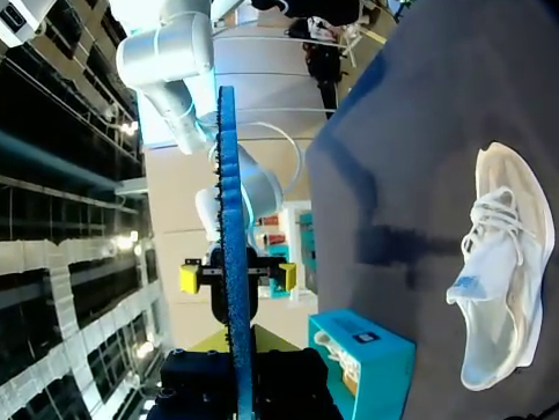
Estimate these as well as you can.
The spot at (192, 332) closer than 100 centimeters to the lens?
no
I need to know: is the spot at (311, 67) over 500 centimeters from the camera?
no
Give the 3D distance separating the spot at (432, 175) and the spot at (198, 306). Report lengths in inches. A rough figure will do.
roughly 96 inches
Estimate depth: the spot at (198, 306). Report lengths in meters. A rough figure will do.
roughly 2.27 meters
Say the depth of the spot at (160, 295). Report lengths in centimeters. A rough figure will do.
roughly 638 centimeters
